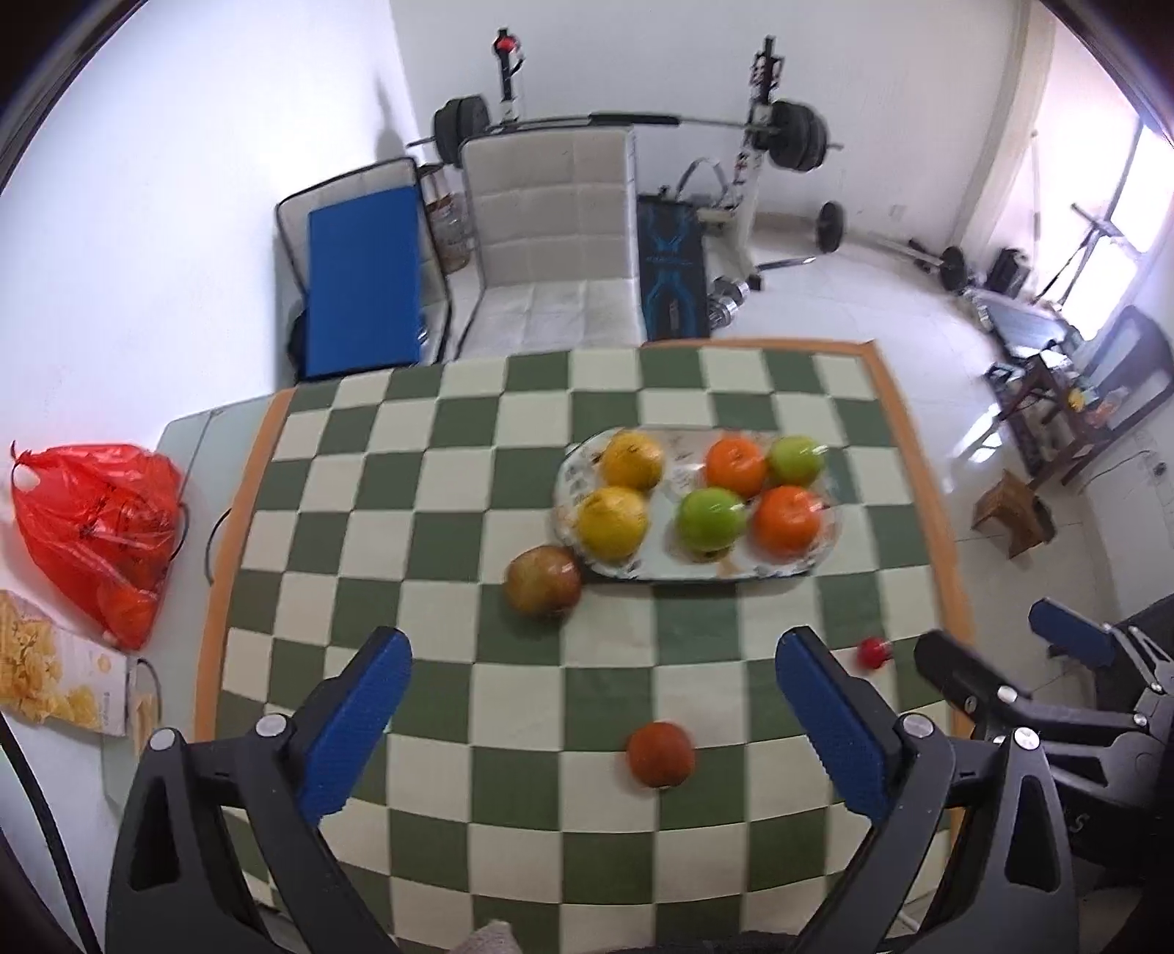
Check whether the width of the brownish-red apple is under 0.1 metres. Yes
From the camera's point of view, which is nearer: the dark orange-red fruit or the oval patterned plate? Looks like the dark orange-red fruit.
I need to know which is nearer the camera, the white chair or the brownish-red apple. Looks like the brownish-red apple.
